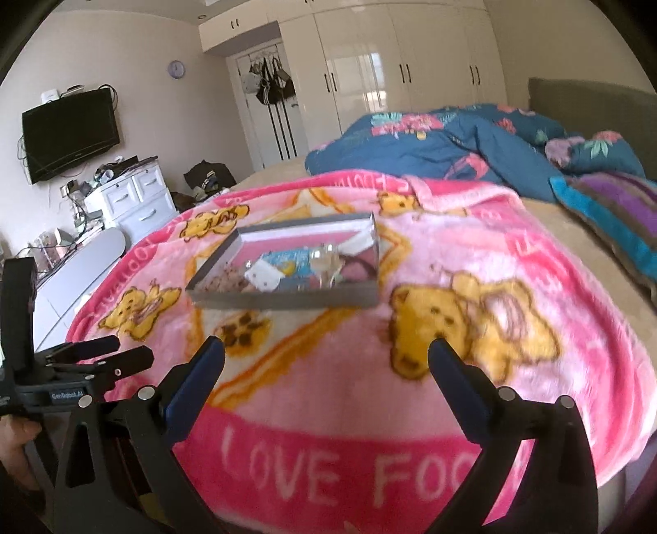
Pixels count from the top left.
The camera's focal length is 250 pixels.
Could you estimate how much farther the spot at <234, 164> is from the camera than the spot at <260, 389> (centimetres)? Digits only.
267.7
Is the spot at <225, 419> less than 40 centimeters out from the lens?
Yep
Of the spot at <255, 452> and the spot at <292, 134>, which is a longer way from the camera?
spot at <292, 134>
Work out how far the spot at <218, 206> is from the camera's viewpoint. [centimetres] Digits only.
79.4
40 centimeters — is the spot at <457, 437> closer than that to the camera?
Yep
